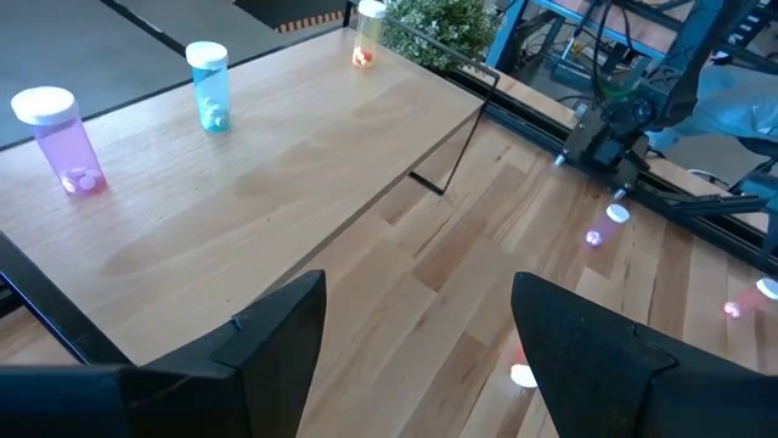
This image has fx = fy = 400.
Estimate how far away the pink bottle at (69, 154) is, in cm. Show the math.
True span ≈ 6.5 cm
Edges: (36, 88), (88, 192)
Span in pixels = √((88 − 36)² + (192 − 88)²) = 116 px
Depth = focal length × true span ÷ span in pixels = 400 × 6.5 ÷ 116 = 22.4 cm
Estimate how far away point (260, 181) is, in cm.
28.5
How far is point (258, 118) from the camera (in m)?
0.33
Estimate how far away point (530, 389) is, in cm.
38.3
